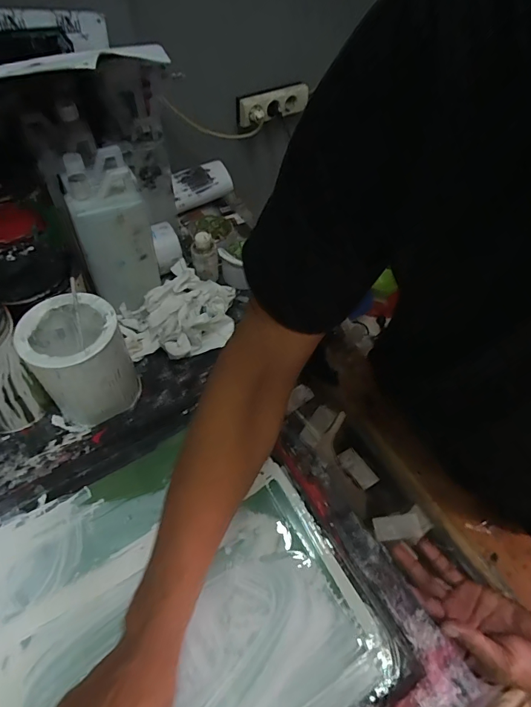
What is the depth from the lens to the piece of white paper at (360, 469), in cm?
53.4
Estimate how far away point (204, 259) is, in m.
0.669
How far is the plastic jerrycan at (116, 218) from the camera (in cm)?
59.9
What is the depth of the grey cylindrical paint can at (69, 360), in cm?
51.9
